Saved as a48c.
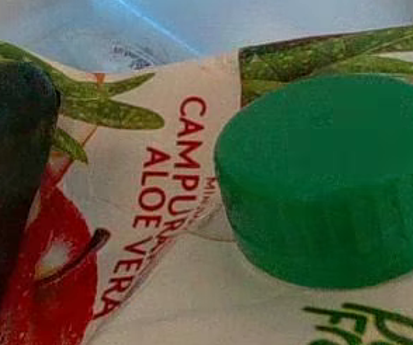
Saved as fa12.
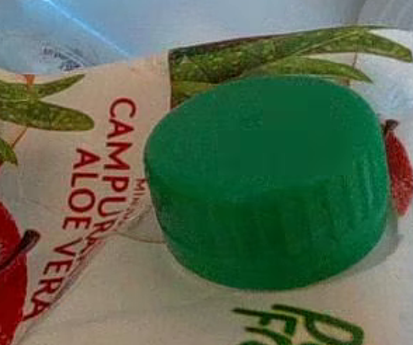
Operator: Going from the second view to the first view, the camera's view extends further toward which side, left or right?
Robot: Left
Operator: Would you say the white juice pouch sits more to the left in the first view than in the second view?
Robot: No
